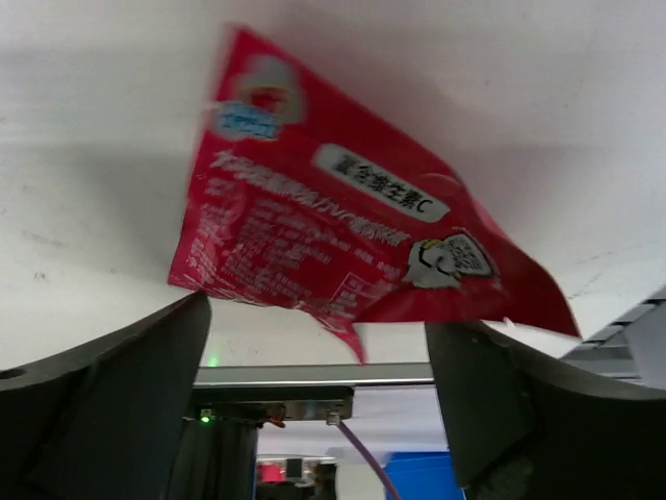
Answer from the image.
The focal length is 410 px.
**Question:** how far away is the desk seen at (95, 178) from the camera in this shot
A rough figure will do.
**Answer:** 10 cm

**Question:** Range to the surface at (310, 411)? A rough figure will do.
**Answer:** 33 cm

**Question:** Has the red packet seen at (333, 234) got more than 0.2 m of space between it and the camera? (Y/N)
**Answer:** N

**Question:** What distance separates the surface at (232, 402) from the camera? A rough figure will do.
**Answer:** 28 cm

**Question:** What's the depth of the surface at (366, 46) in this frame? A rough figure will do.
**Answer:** 7 cm

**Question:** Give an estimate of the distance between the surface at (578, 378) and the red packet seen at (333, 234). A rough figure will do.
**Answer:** 6 cm

